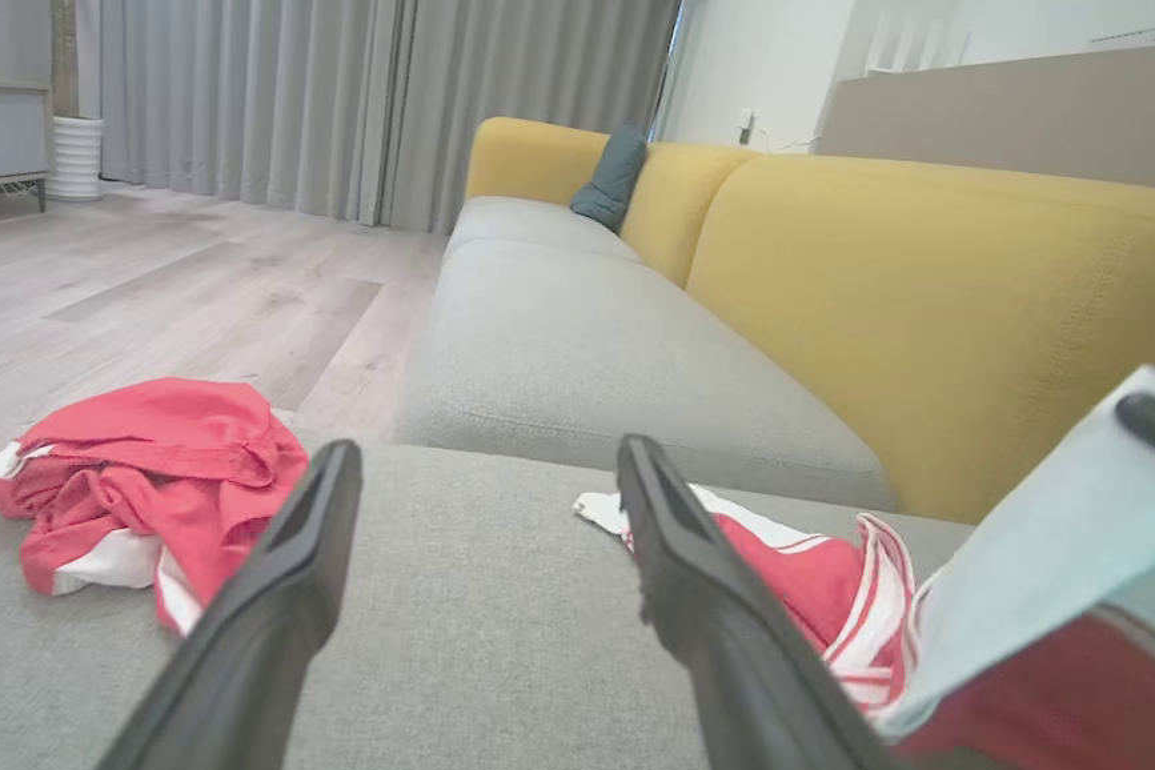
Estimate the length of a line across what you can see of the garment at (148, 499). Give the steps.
Actual size ≈ 15.1 cm
Endpoints: (32, 588), (270, 408)
Size in the image = √((270 - 32)² + (588 - 408)²) = 298 px
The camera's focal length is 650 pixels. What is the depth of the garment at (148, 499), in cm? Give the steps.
Depth = focal length · actual size / size in the image = 650 · 15.1 / 298 = 32.9 cm
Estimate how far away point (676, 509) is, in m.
0.084
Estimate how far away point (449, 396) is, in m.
0.717
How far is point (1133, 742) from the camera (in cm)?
26.6
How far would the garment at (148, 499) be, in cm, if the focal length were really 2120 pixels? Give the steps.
Depth = focal length · actual size / size in the image = 2120 · 15.1 / 298 = 107.4 cm
